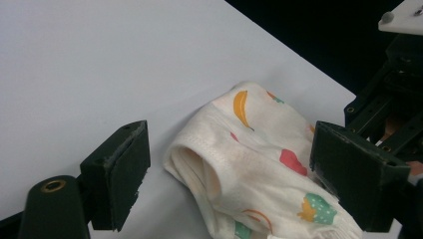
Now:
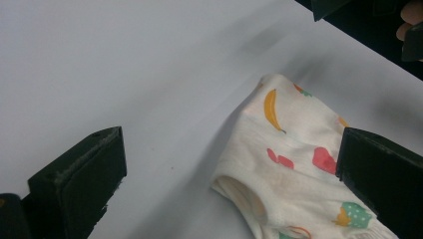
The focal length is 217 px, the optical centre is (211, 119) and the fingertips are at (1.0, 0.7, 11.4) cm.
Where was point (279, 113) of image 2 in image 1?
[249, 112]
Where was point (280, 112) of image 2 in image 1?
[250, 111]
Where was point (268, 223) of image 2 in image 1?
[222, 201]
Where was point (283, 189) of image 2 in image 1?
[243, 167]
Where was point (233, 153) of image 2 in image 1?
[193, 128]
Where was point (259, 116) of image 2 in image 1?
[228, 109]
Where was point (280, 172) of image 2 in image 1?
[242, 150]
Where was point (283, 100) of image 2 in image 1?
[254, 102]
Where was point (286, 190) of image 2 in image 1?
[247, 168]
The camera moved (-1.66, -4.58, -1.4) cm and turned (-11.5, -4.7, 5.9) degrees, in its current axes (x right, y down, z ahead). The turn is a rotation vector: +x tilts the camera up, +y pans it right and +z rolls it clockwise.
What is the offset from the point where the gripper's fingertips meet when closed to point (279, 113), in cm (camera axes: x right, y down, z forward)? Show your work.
Match in image 1: (249, 112)
Lens distortion: small
Corrected for the turn = (249, 112) rotated by (11.5, 4.7, -5.9) degrees = (266, 62)
Parallax in y = 62 - 113 = -51 px
Pixels from centre = 62 - 119 = -57 px
Depth = (focal length * move down - pixels from centre * move ahead) / parallax = (217 * (-4.58) - (-57) * (-1.4)) / (-51) = (-993.86 - 79.8) / (-51) = -1073.66 / (-51) = 21.1 cm
Right of the camera = (x - centre x) * depth / focal length = (279 - 211) * 21.1 / 217 = 6.6 cm
Down from the camera = (y - centre y) * depth / focal length = (113 - 119) * 21.1 / 217 = -0.6 cm
From the fingertips = (right, down, depth) - fingertips = (6.6, -0.6, 21.1) - (1.0, 0.7, 11.4) = (5.6, -1.3, 9.7) cm
Would the fingertips close on that exact spot? no
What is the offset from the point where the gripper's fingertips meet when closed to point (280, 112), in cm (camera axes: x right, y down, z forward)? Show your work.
Match in image 1: (250, 111)
Lens distortion: small
Corrected for the turn = (250, 111) rotated by (11.5, 4.7, -5.9) degrees = (267, 61)
Parallax in y = 61 - 112 = -51 px
Pixels from centre = 61 - 119 = -58 px
Depth = (focal length * move down - pixels from centre * move ahead) / parallax = (217 * (-4.58) - (-58) * (-1.4)) / (-51) = (-993.86 - 81.2) / (-51) = -1075.06 / (-51) = 21.1 cm
Right of the camera = (x - centre x) * depth / focal length = (280 - 211) * 21.1 / 217 = 6.7 cm
Down from the camera = (y - centre y) * depth / focal length = (112 - 119) * 21.1 / 217 = -0.7 cm
From the fingertips = (right, down, depth) - fingertips = (6.7, -0.7, 21.1) - (1.0, 0.7, 11.4) = (5.7, -1.4, 9.7) cm
Would the fingertips close on that exact spot? no
